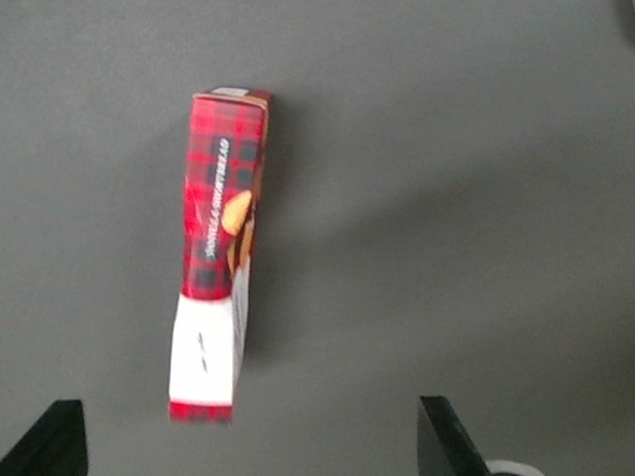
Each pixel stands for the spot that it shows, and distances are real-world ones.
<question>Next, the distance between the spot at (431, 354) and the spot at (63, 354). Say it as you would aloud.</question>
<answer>thirty centimetres</answer>
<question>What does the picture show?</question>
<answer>A narrow red and white box of what looks like shortbread lies on a plain grey surface, with dark gripper fingers at the bottom edge.</answer>
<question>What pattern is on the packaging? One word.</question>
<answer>Plaid</answer>
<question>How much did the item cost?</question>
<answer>I can't tell its price from the photo.</answer>
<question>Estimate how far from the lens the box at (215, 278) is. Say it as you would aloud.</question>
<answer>thirty-four centimetres</answer>
